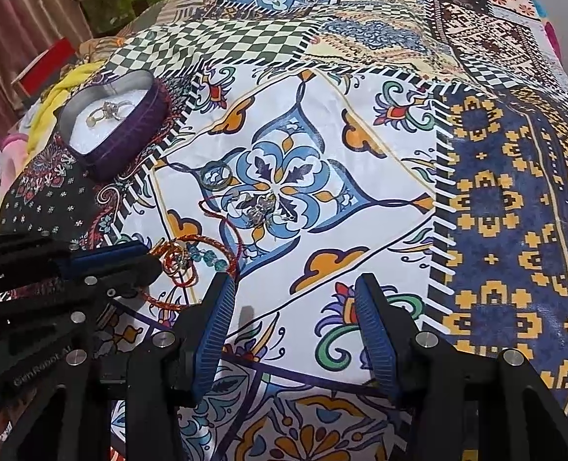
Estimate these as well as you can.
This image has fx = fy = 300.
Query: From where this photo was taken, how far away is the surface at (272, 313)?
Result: 141 mm.
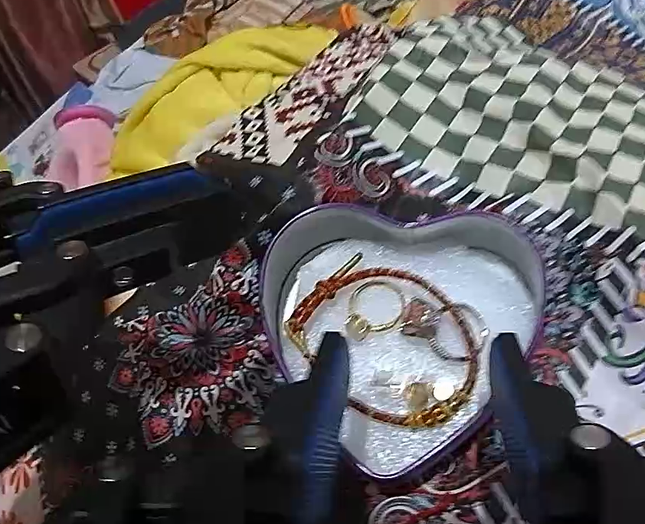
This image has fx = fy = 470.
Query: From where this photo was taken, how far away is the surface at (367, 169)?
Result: 219 mm.
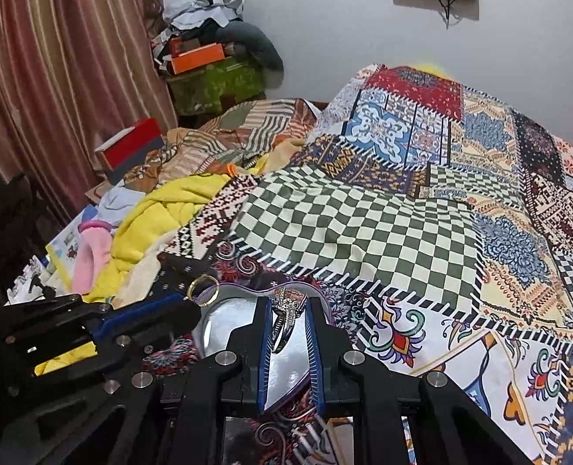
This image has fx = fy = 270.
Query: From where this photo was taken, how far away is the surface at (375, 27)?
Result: 1005 mm.
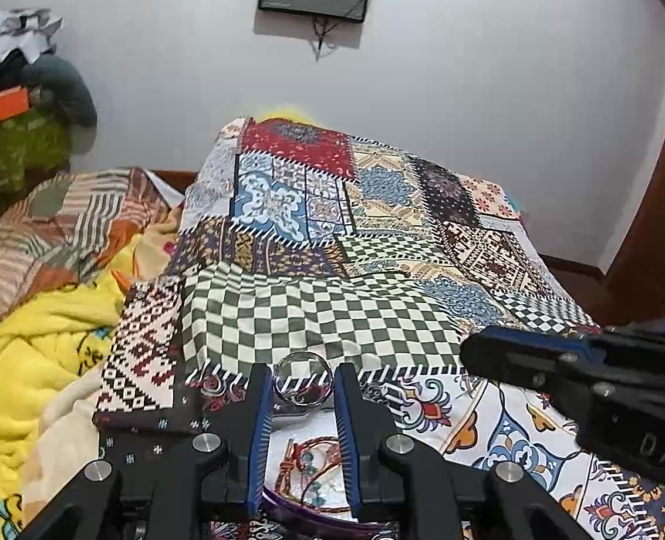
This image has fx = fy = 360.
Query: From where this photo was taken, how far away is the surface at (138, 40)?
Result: 1088 mm.
